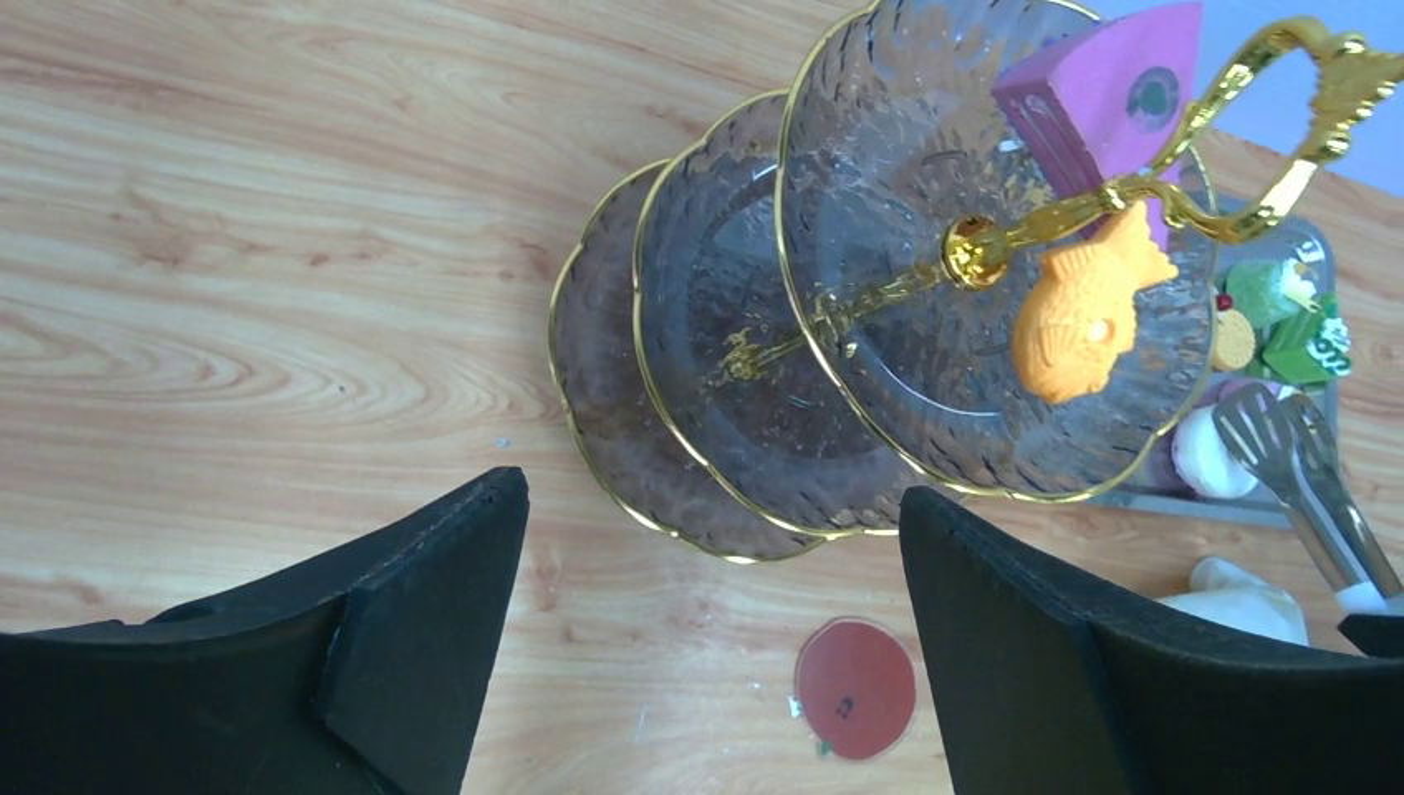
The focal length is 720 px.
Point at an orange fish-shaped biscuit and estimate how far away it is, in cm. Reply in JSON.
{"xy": [1075, 323], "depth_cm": 21.1}
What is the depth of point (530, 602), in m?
0.39
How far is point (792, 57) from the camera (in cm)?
47.5
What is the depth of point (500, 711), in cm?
38.0
